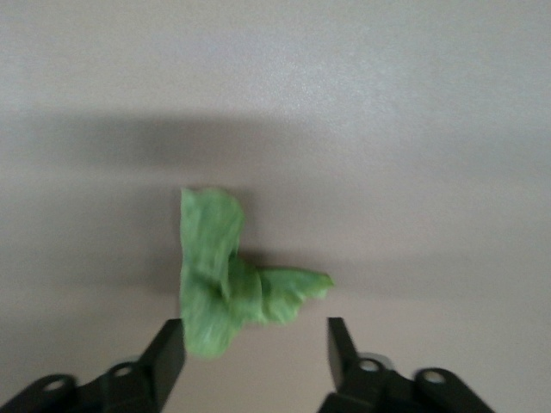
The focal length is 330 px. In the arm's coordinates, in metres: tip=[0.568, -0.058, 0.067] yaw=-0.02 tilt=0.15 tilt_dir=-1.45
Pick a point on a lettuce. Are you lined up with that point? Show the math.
Lettuce: pixel (225, 275)
Spot straight below the gripper: (258, 274)
Error right in the picture ≈ -0.021 m
Error up in the picture ≈ 0.004 m
Picture right, in the arm's axes = (cos(yaw), sin(yaw)) = (cos(-0.02), sin(-0.02)) = (1.000, -0.020)
Picture up, in the arm's axes = (-sin(yaw), cos(yaw)) = (0.020, 1.000)
Move = error right × picture right + error up × picture up = -0.021 × (1.000, -0.020) + 0.004 × (0.020, 1.000) = (-0.021, 0.004) m
Goal = tip + move = (0.568, -0.058) + (-0.021, 0.004) = (0.547, -0.054) m
Length of the move = √((-0.021)² + 0.004²) = 0.021 m
Lined up (within 0.02 m)? 0.021 ≥ 0.02, so no
